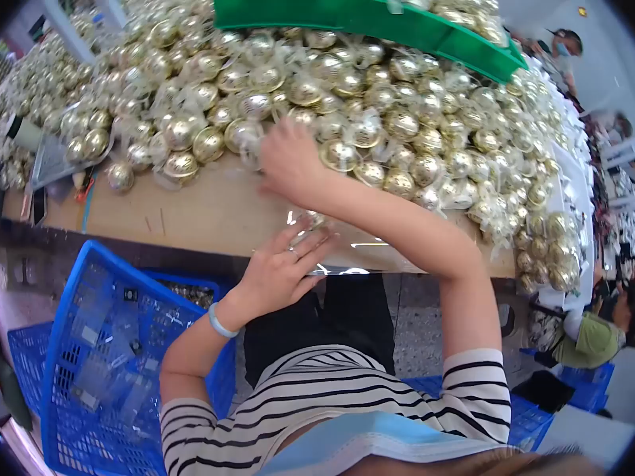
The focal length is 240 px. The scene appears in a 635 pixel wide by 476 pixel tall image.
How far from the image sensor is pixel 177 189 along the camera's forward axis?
0.368 m

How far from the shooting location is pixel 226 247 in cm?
38.1

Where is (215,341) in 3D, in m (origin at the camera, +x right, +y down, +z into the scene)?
(-0.154, 0.156, 0.321)

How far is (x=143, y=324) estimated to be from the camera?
0.694 m

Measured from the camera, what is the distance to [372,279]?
60.9 cm

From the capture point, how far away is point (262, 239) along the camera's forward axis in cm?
40.1

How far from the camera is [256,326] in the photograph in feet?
2.100

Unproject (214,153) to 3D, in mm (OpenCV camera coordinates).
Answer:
(-168, -139, 355)

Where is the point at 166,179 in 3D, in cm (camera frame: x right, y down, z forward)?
(-26.8, -10.4, 36.4)

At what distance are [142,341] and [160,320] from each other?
13.6cm

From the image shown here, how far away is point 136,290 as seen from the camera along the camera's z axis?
0.667 m

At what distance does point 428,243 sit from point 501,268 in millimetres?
364

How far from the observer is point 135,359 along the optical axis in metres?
0.607

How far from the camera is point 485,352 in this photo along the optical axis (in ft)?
0.655

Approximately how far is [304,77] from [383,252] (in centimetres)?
31.7

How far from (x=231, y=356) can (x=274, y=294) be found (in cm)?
15.2
